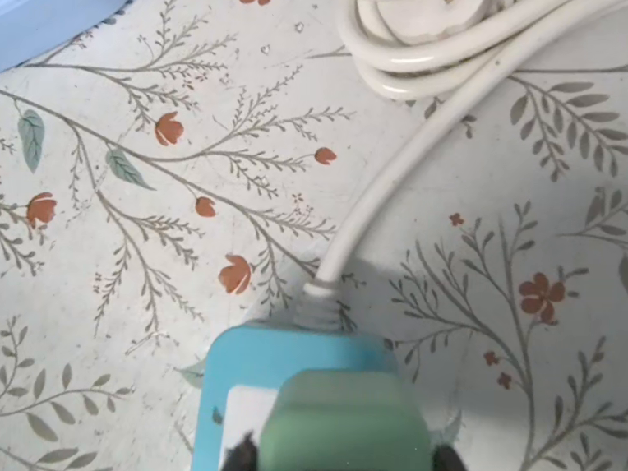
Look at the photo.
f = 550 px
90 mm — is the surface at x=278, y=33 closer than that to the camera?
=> No.
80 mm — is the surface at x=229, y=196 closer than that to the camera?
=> No.
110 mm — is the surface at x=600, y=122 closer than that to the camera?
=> No.
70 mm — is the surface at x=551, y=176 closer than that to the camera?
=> No.
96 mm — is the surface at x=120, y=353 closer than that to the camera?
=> No.
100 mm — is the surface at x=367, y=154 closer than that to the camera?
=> No.
